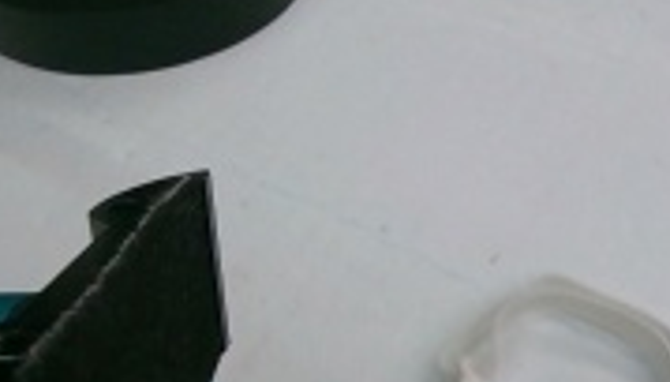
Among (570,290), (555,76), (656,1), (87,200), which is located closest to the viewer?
(570,290)

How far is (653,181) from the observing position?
275 millimetres

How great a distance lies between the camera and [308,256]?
0.267m

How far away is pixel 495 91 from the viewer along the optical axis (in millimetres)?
314

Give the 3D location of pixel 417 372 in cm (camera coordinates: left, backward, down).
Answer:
(-2.4, -23.5, 5.2)

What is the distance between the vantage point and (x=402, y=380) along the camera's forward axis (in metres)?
0.233

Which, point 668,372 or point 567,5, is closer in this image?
point 668,372

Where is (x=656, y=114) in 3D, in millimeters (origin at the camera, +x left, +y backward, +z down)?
(-124, -298, -30)

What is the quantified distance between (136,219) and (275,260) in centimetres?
18.3

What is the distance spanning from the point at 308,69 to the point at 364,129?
4.3 cm

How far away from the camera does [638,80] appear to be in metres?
0.312

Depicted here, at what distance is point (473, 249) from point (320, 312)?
0.176 ft

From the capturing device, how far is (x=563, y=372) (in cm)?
22.9

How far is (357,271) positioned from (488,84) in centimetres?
10.3

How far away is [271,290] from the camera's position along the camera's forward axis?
0.260 m

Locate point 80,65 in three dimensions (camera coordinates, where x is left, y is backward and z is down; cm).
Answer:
(9.7, -33.6, -4.9)

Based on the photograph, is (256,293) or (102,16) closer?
(256,293)

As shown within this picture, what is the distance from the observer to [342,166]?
294 mm

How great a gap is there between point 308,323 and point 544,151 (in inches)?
4.23

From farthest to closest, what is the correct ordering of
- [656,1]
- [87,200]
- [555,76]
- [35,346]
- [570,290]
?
[656,1]
[555,76]
[87,200]
[570,290]
[35,346]

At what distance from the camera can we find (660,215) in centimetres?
26.5

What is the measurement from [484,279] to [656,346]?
57 mm
